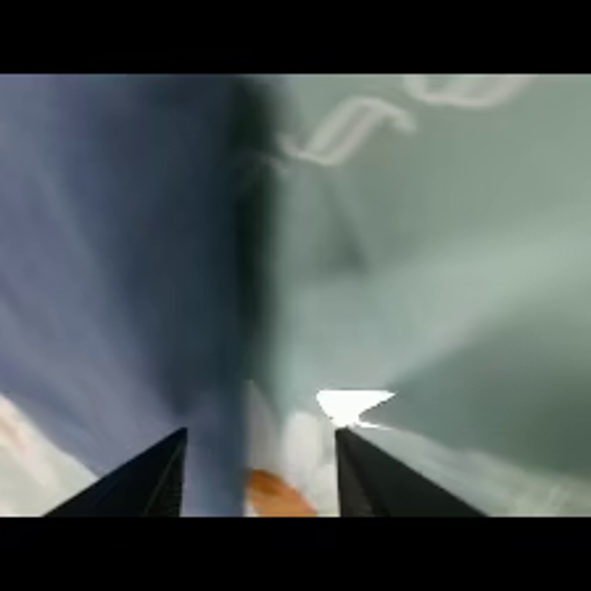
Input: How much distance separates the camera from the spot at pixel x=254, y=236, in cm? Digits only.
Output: 16.8
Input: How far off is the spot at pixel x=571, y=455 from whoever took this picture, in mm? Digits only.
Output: 133
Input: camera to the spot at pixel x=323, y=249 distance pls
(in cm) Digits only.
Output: 15.3
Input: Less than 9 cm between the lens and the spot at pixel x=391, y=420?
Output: nope
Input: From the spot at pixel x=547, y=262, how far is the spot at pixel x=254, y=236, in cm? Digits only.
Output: 7.8
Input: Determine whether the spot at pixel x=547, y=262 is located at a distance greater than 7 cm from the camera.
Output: yep
